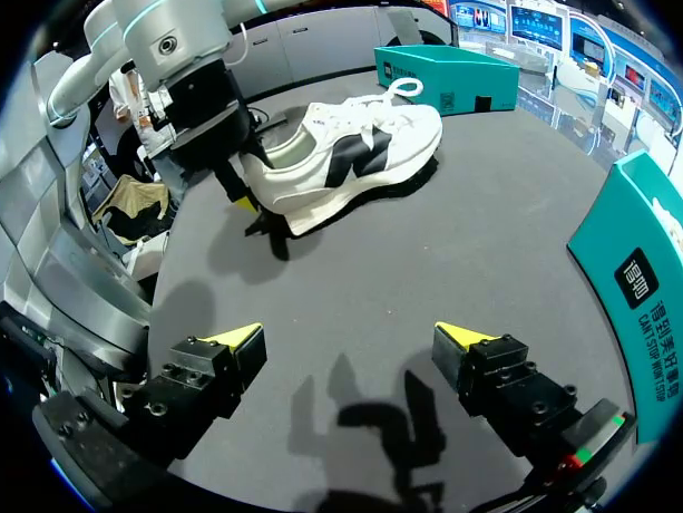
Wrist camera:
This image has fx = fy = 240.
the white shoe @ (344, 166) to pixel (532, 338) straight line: 28.2 centimetres
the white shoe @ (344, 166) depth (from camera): 25.9 centimetres
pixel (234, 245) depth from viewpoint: 32.6 centimetres
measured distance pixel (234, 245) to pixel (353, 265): 18.4 centimetres
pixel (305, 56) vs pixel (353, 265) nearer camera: pixel (353, 265)
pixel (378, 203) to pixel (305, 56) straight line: 246.4 centimetres
